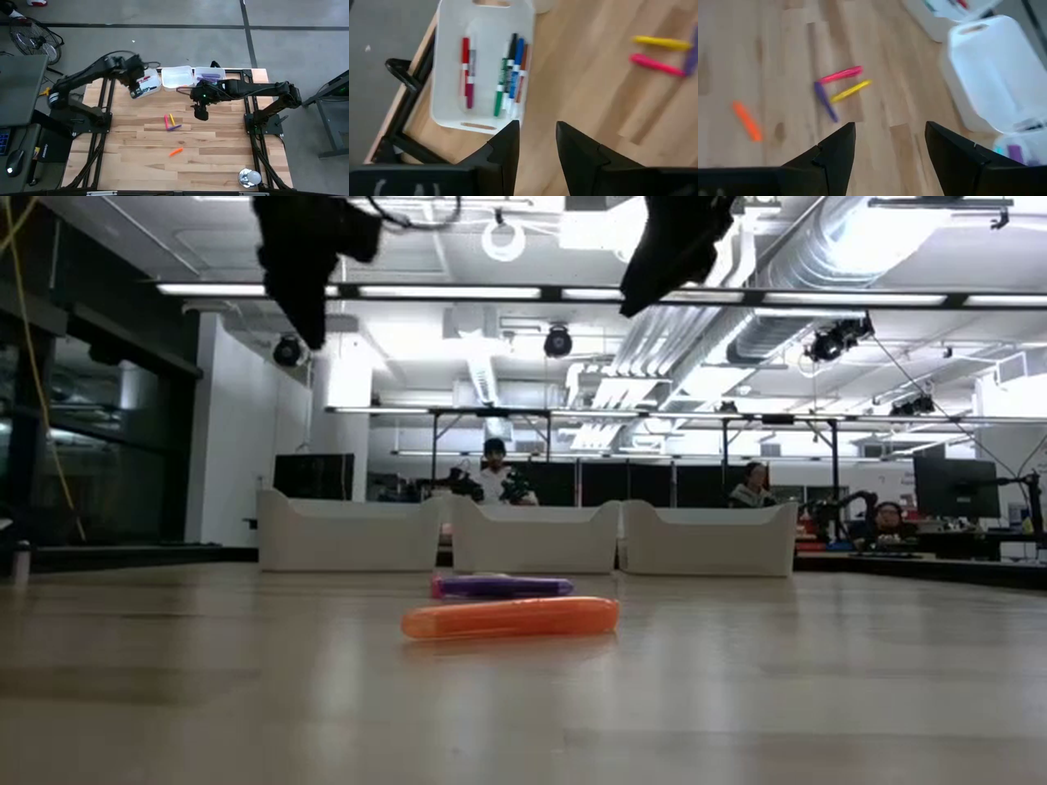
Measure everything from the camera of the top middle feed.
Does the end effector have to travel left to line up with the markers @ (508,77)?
yes

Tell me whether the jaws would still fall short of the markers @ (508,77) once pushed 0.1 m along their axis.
yes

